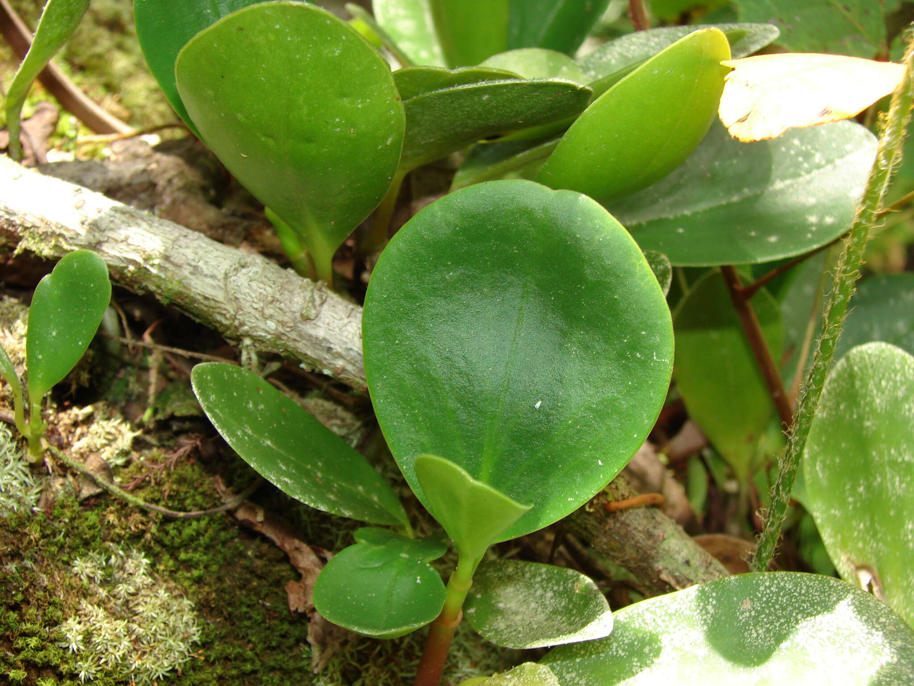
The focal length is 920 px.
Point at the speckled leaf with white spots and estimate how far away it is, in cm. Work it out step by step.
Position in the image: (753, 197)
Endpoints: (629, 230), (872, 162)
Size in the image = sqrt((872 - 629)**2 + (230 - 162)**2) = 252 px
Real size ~ 5.0 cm
Depth = focal length * real size / size in the image = 920 * 5.0 / 252 = 18.3 cm
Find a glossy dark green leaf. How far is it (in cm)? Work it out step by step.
Position in the image: (517, 343)
Endpoints: (456, 192), (579, 505)
Size in the image = sqrt((579 - 456)**2 + (505 - 192)**2) = 336 px
Real size ~ 5.2 cm
Depth = focal length * real size / size in the image = 920 * 5.2 / 336 = 14.2 cm
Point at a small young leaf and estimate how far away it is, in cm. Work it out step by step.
Position in the image: (292, 446)
Endpoints: (192, 371), (408, 525)
Size in the image = sqrt((408 - 192)**2 + (525 - 371)**2) = 265 px
Real size ~ 4.4 cm
Depth = focal length * real size / size in the image = 920 * 4.4 / 265 = 15.3 cm
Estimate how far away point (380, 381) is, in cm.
14.4
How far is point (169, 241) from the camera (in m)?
0.168
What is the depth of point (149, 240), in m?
0.167
